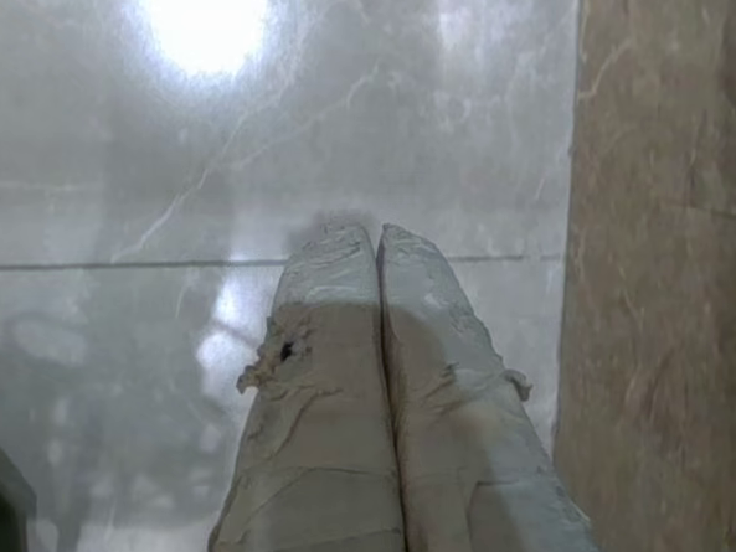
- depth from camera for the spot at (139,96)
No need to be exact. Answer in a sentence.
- From where the picture was taken, the spot at (139,96) is about 672 millimetres away.
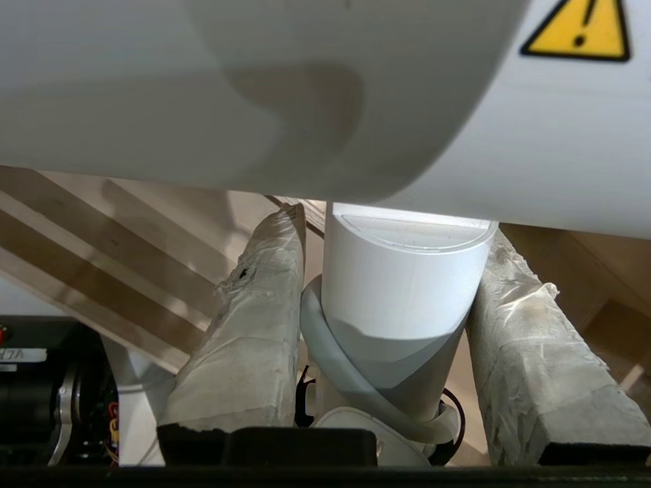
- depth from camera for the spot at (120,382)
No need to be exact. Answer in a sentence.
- From where the picture was taken, the spot at (120,382) is about 686 millimetres away.
